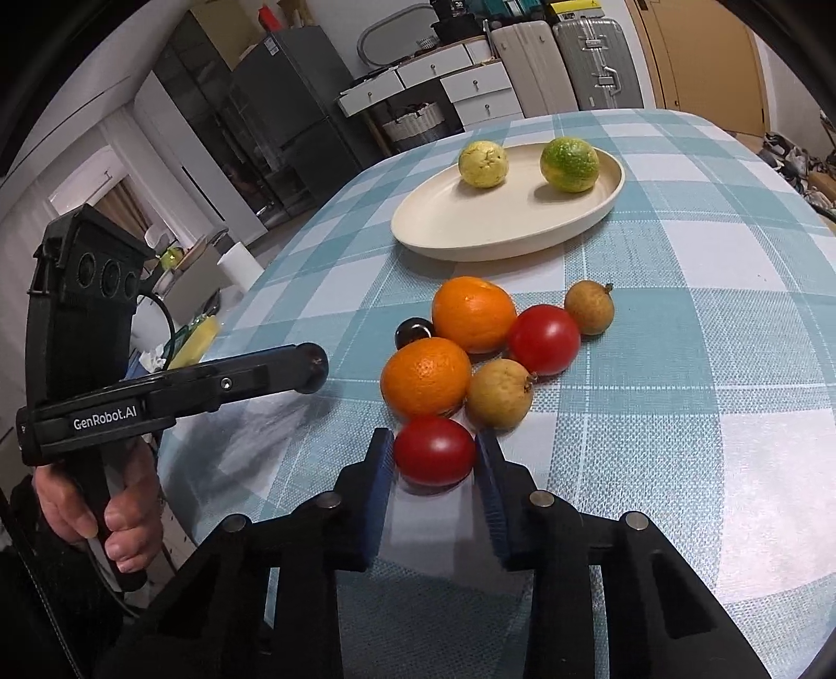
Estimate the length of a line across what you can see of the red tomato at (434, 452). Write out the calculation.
Real span ≈ 2.7 cm
Edge pixels: (434, 416), (434, 486)
Span in the image = 486 - 416 = 70 px
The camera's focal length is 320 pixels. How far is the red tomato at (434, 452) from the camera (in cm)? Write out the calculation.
Depth = focal length × real span / span in the image = 320 × 2.7 / 70 = 12.3 cm
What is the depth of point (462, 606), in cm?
9.3
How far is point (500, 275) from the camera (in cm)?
19.6
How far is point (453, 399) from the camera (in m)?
0.13
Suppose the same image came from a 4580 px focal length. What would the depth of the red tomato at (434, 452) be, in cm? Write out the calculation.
Depth = focal length × real span / span in the image = 4580 × 2.7 / 70 = 176.7 cm
